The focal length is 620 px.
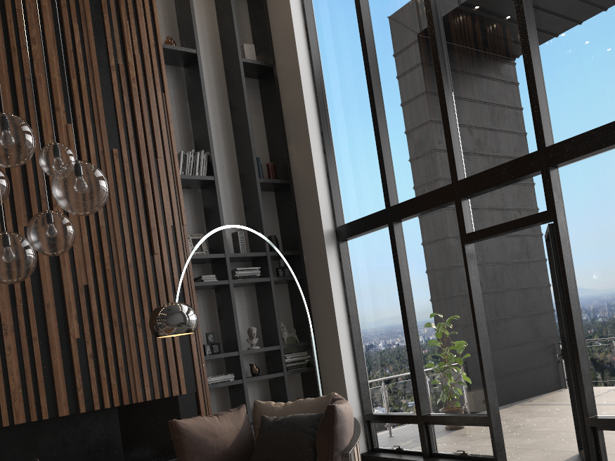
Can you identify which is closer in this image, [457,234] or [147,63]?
[457,234]

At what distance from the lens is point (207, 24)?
7.39 meters

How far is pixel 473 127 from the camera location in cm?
544

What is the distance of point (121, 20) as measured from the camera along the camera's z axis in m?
6.21

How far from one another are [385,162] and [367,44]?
1189mm

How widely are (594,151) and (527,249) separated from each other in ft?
18.4

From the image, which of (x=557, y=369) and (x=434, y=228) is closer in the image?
(x=434, y=228)

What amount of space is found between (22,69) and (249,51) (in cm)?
265

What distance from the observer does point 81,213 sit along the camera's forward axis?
2.74 metres

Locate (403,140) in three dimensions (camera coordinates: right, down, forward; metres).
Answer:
(0.92, -0.85, 6.12)

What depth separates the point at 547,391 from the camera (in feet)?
30.7

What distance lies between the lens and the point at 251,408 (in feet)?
21.4

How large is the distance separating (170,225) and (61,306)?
1.29 metres

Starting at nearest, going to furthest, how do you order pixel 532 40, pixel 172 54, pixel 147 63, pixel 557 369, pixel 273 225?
1. pixel 532 40
2. pixel 147 63
3. pixel 172 54
4. pixel 273 225
5. pixel 557 369

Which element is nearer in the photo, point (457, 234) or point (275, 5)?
point (457, 234)

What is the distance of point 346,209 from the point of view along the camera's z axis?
6.80 m

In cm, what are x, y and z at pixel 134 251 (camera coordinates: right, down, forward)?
(-159, 20, 571)

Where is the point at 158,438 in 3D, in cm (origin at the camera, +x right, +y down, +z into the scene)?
(-140, 194, 558)

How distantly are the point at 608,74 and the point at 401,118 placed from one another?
6.66 feet

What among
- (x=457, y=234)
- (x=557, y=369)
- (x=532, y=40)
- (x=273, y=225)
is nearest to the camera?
(x=532, y=40)

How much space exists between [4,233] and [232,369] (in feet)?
12.8

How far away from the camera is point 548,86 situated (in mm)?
4873

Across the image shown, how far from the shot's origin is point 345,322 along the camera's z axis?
6.59 metres
